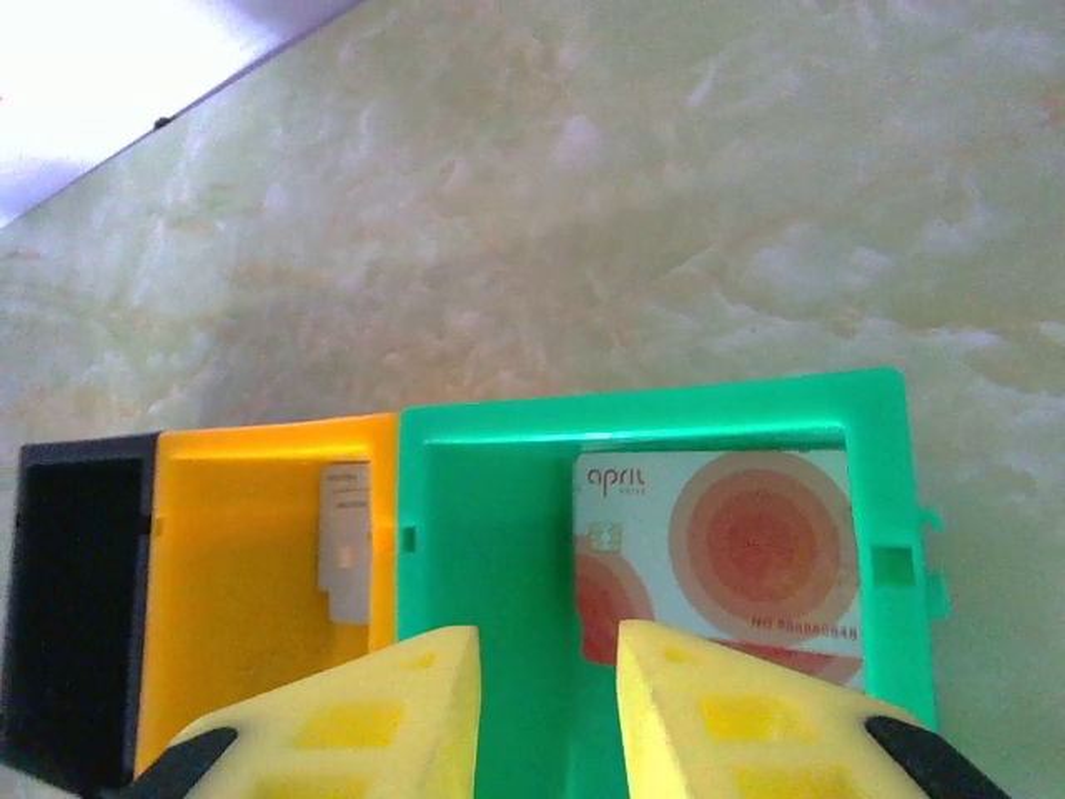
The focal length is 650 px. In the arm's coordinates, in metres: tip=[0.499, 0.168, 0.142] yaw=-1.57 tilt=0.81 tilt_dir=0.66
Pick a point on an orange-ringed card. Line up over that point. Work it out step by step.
Orange-ringed card: at (731, 558)
Where the gripper would land: (756, 581)
Error right in the image ≈ -0.006 m
Error up in the image ≈ 0.007 m
Image right, in the arm's axes = (cos(yaw), sin(yaw)) = (cos(-1.57), sin(-1.57)) = (0.001, -1.000)
Image up, in the arm's axes = (-sin(yaw), cos(yaw)) = (1.000, 0.001)
Move = error right · image right + error up · image up = -0.006 · (0.001, -1.000) + 0.007 · (1.000, 0.001) = (0.007, 0.006) m
New position = tip + move = (0.499, 0.168) + (0.007, 0.006) = (0.506, 0.174) m
Distance to move = √(0.007² + 0.006²) = 0.009 m
Lined up before moving (within 0.02 m)? 0.009 < 0.02, so yes
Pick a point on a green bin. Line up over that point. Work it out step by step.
Green bin: at (649, 416)
Where the gripper would land: (756, 581)
Error right in the image ≈ -0.002 m
Error up in the image ≈ 0.040 m
Image right, in the arm's axes = (cos(yaw), sin(yaw)) = (cos(-1.57), sin(-1.57)) = (0.001, -1.000)
Image up, in the arm's axes = (-sin(yaw), cos(yaw)) = (1.000, 0.001)
Move = error right · image right + error up · image up = -0.002 · (0.001, -1.000) + 0.040 · (1.000, 0.001) = (0.040, 0.002) m
New position = tip + move = (0.499, 0.168) + (0.040, 0.002) = (0.539, 0.170) m
Distance to move = √(0.040² + 0.002²) = 0.040 m
Lined up before moving (within 0.02 m)? 0.040 ≥ 0.02, so no
